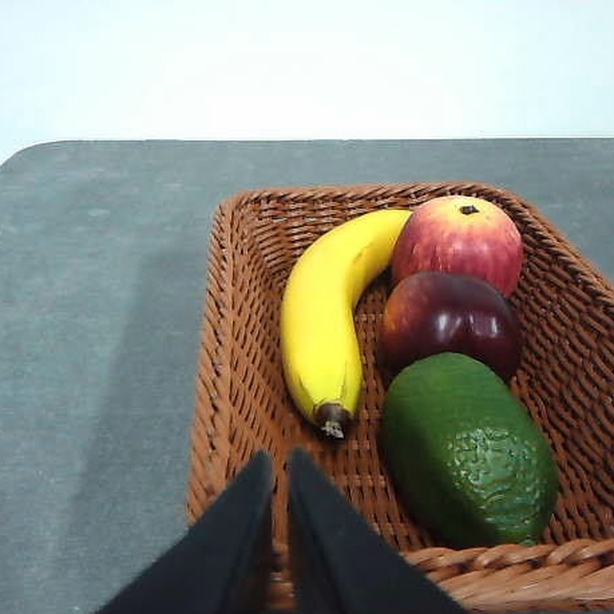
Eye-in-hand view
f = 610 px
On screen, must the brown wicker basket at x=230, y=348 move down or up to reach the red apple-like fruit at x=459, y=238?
up

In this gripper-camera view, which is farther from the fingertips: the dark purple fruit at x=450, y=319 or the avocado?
dark purple fruit

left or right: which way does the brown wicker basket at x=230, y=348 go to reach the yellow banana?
right

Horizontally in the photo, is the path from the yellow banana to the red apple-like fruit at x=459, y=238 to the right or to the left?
right

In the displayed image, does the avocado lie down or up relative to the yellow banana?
down

